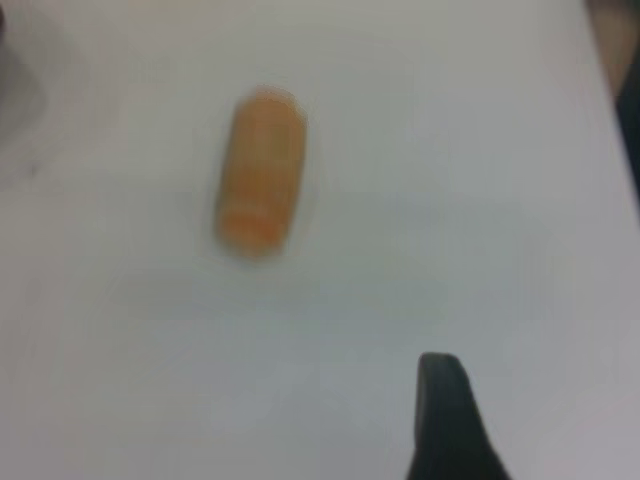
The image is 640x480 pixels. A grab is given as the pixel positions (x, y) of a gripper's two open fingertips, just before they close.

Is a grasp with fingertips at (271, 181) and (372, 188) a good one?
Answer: No

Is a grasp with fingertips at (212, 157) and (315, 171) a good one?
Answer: Yes

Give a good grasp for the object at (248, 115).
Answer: [[211, 174], [312, 183]]

